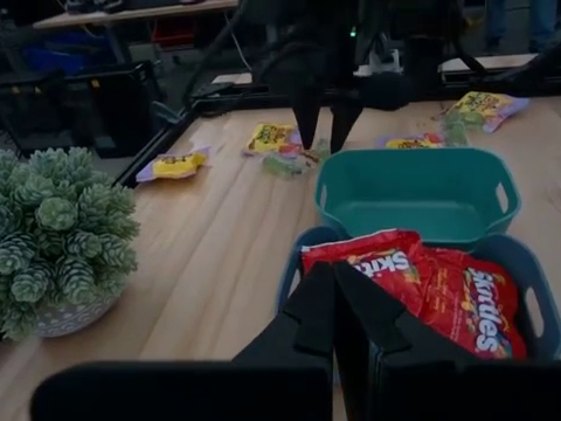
Between the dark tray @ (525, 289) and the spot at pixel (556, 256), the greater distance from the camera belongs to the spot at pixel (556, 256).
The spot at pixel (470, 225) appears at a camera distance of 13.3 in.
The estimated distance from the dark tray @ (525, 289) to the spot at pixel (556, 256) is 4.0 in.
The spot at pixel (201, 338) sits 11.4 in from the camera.
